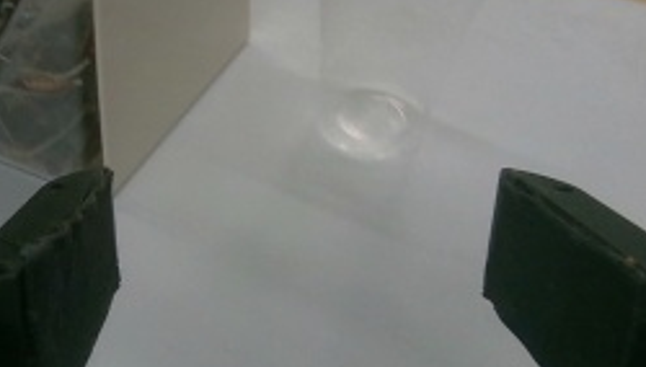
1. Is pixel 226,42 at a shallower depth than pixel 130,109?
no
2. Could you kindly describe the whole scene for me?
Two dark gripper fingers reach in from the lower left and lower right, with a plain white surface between them. Beyond them is a transparent item with a shiny, rounded part that catches the light. At the upper left stands a beige or off-white panel, with something dark and see-through, perhaps wrapped in plastic, beside it.
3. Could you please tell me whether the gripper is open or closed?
The gripper is open.
4. Please compare pixel 187,14 and the spot at 401,19 and say which is nearer to the camera.
the spot at 401,19
5. What depth does the camera see pixel 135,182 at? Round it. Don't use digits.
nine inches
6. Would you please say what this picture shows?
It shows two dark gripper fingers over a white surface, with a clear, round, shiny item ahead of them and a pale panel at the upper left.
7. depth check: pixel 197,146 beyond pixel 430,332?
yes
